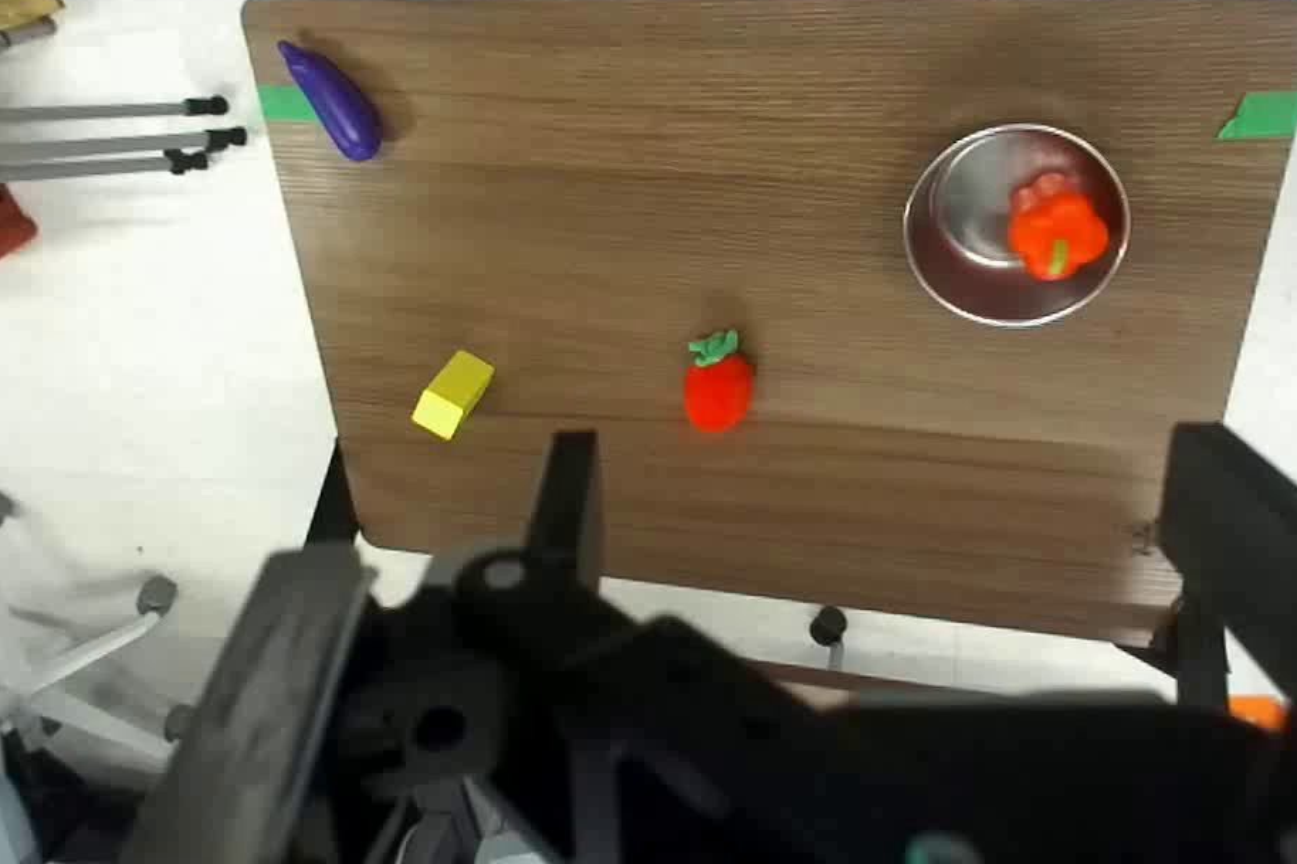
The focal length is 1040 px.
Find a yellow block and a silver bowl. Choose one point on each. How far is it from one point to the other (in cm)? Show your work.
Yellow block: pixel (453, 395), depth ≈ 73.7 cm
Silver bowl: pixel (958, 178), depth ≈ 60.6 cm
Gap in the image plane ≈ 35.1 cm
Depth gap = 73.7 − 60.6 = 13.1 cm
Distance = √(gap in the image plane² + depth gap²) = √(35.1² + 13.1²) = 37.5 cm
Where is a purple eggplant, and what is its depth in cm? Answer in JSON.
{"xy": [331, 104], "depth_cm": 65.5}
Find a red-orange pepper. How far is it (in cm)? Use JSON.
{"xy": [1057, 234], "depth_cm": 55.2}
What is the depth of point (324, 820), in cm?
8.6
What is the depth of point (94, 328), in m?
1.782
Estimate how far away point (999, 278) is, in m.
0.626
